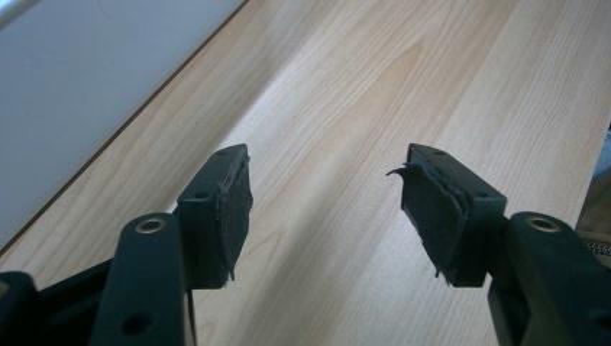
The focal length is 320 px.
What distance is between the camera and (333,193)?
15.7cm

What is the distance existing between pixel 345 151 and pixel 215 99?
0.075 meters

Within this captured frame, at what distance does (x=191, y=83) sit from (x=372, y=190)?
11.3cm

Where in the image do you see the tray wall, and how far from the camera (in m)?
[86,87], 0.121 m

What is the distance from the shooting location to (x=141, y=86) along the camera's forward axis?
0.150 m

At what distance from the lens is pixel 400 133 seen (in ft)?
0.565

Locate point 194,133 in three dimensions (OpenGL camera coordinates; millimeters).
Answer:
(-57, 20, -161)

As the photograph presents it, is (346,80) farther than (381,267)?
Yes

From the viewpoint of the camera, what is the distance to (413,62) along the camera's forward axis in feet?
0.622

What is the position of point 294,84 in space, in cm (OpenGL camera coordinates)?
(-0.6, 5.0, -17.7)

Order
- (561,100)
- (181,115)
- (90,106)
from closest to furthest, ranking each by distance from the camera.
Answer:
(90,106) → (181,115) → (561,100)

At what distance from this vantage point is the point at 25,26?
90mm

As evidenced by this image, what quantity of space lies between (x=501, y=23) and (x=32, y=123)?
25.9cm

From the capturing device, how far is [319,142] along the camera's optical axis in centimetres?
16.6

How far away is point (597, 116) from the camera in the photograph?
18.8 centimetres

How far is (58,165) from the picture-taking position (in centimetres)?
13.3

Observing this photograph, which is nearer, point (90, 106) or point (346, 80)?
point (90, 106)
